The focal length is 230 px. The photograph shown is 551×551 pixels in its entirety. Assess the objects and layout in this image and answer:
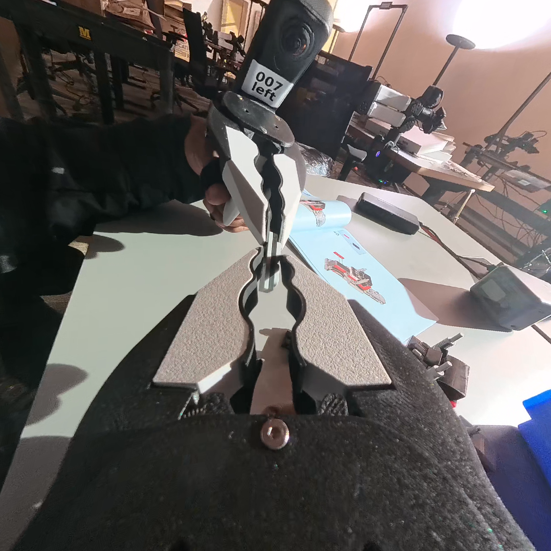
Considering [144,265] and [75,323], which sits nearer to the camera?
[75,323]

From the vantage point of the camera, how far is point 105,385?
0.063m

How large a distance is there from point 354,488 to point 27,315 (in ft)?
0.826

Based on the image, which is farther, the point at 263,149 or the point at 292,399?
the point at 263,149

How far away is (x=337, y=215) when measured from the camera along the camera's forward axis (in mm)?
359

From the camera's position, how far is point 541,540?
15.7 cm

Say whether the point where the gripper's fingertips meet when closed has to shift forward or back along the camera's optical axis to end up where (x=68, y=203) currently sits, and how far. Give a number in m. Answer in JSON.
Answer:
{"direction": "forward", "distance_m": 0.057}

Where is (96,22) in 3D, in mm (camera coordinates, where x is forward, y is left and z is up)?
(1100, 853, 1202)

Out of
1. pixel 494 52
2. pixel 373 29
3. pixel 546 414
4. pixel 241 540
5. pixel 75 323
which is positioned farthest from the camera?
pixel 373 29

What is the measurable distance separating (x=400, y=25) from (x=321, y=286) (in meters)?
6.201

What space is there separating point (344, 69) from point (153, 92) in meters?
3.448

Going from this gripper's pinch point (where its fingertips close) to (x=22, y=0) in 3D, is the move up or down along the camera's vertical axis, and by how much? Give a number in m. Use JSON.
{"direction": "up", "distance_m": 1.186}

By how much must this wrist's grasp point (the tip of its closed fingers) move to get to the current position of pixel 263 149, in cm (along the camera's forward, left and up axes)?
(5.7, 0.9, 10.0)

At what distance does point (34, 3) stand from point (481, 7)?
498.6 centimetres

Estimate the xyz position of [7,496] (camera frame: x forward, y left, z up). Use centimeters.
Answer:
(10.4, 12.1, -10.0)

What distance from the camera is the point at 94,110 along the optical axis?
7.309ft

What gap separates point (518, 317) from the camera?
309 mm

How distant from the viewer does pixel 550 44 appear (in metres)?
2.591

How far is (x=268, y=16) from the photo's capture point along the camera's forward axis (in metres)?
0.164

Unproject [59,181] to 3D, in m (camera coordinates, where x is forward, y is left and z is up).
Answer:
(0.202, 0.189, 0.082)

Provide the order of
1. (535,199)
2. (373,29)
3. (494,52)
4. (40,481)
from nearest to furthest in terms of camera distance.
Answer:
(40,481), (535,199), (494,52), (373,29)

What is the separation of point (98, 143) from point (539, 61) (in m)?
4.670

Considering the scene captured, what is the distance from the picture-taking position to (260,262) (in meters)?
0.131

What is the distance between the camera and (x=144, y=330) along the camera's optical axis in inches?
6.87

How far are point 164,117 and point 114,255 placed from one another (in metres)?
0.144

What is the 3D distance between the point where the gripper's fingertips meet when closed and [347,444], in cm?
11.7

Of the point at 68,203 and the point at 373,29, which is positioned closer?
the point at 68,203
